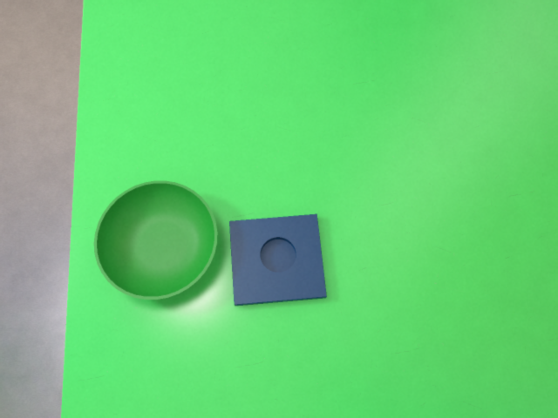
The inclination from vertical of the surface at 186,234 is 90°.
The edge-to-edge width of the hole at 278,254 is 4 centimetres.
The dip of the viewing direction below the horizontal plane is 72°.
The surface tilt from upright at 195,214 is 48°.
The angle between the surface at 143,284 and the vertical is 49°.
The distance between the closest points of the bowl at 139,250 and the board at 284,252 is 2 centimetres.
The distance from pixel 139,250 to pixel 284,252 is 16 centimetres.
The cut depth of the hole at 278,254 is 1 centimetre.
